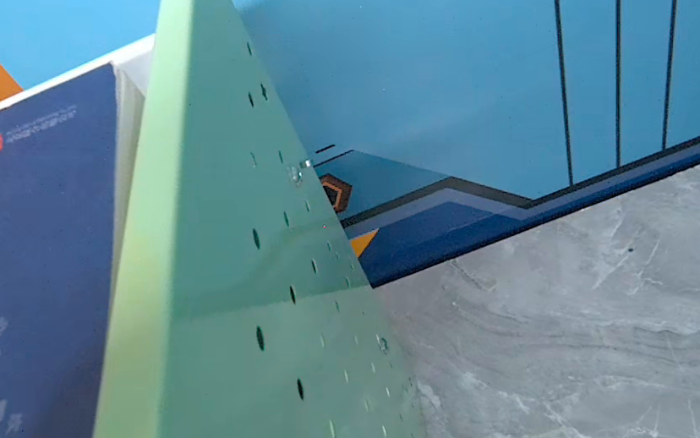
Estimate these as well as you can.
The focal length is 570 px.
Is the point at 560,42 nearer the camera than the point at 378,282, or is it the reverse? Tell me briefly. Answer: Going with the point at 560,42.
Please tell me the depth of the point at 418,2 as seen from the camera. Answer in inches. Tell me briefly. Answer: Depth: 13.8 inches.
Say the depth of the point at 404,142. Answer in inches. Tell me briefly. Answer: Its depth is about 16.9 inches.
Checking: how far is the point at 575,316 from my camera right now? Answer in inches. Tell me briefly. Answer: 18.1 inches or so.
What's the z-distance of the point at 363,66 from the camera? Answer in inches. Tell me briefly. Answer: Roughly 14.7 inches.
